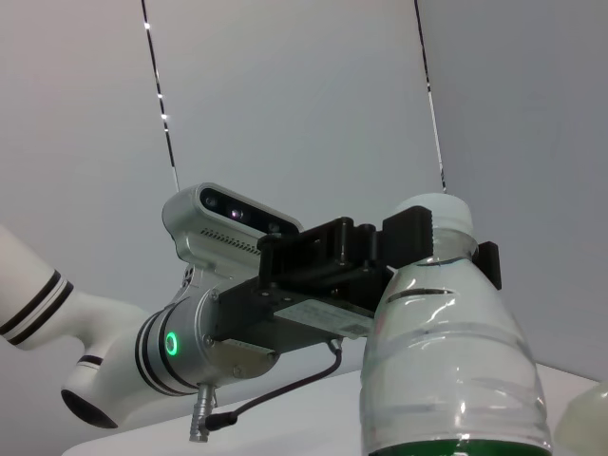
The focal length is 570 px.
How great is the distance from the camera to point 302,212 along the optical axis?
81.1cm

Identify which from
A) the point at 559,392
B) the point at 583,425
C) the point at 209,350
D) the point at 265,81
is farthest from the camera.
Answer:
the point at 265,81

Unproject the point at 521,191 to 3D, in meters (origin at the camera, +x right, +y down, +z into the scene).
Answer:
(0.258, -0.047, 0.710)

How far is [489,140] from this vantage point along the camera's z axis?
0.749m

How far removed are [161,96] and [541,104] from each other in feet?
1.530

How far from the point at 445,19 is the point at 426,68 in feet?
0.261

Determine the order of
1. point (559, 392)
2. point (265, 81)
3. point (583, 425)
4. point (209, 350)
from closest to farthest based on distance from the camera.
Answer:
point (209, 350) → point (583, 425) → point (559, 392) → point (265, 81)

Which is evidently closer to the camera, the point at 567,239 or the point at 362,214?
the point at 567,239

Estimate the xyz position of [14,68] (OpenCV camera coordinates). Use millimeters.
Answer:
(-361, -196, 708)

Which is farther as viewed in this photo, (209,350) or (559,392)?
(559,392)

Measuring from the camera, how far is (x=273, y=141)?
2.617ft

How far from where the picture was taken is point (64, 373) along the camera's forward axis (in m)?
0.731

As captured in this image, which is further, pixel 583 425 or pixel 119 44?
pixel 119 44

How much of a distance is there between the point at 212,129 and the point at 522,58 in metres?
0.394

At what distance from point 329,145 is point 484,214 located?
23.5cm

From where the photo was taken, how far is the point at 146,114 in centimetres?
75.1

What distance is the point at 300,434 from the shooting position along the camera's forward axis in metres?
0.640

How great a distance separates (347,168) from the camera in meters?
0.829

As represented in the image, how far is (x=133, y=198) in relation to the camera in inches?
29.48

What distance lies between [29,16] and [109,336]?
1.509 feet

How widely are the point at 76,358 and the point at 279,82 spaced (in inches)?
17.78

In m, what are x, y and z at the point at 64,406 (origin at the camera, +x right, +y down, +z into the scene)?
(-0.311, 0.223, 0.733)

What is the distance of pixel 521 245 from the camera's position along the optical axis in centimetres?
73.0
